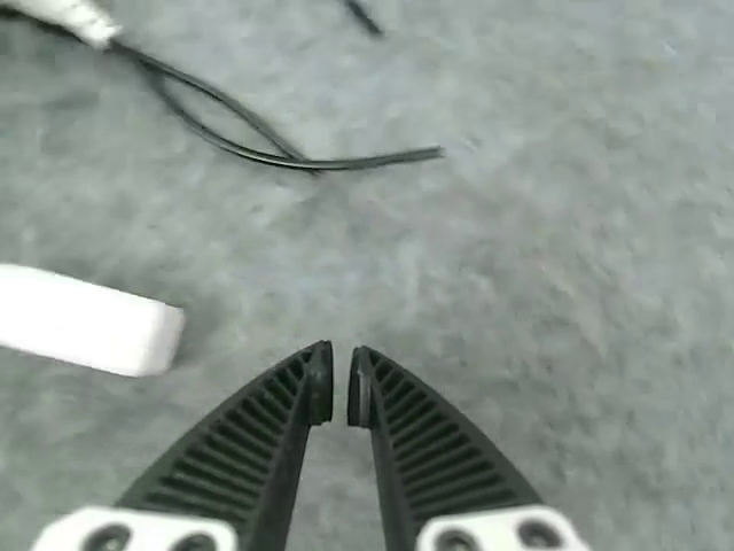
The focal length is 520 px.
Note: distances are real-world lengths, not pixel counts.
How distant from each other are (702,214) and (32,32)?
274 millimetres

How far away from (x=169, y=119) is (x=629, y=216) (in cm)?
18.6

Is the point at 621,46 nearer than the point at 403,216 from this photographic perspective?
No

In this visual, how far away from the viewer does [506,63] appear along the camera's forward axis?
0.735ft

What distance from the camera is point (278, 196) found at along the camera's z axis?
0.189 meters

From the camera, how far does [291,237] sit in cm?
18.7

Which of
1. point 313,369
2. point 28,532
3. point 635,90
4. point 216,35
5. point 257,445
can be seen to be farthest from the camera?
point 635,90

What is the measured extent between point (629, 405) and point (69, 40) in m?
0.245

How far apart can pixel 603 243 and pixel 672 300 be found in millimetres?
37

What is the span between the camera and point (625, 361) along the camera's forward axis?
0.205 metres

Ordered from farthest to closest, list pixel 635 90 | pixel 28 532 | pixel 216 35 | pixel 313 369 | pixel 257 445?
pixel 635 90 > pixel 216 35 > pixel 28 532 > pixel 313 369 > pixel 257 445

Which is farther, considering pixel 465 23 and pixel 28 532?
pixel 465 23

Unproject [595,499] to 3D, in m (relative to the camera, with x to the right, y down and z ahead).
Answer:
(0.085, 0.083, 0.190)

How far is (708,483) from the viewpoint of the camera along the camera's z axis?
20.1 centimetres

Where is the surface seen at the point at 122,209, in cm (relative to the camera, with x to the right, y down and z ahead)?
(-8.1, -2.0, 17.6)

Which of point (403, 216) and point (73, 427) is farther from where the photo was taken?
point (403, 216)

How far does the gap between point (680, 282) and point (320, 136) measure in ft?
0.526

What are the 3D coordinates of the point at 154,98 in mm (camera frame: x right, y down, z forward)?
(-74, -61, 186)

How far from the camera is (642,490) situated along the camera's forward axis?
0.638 feet

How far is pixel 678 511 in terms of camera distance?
0.196 meters

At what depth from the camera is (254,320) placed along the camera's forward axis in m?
0.178

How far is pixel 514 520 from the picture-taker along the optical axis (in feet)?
0.249

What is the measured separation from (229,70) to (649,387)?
0.202 metres
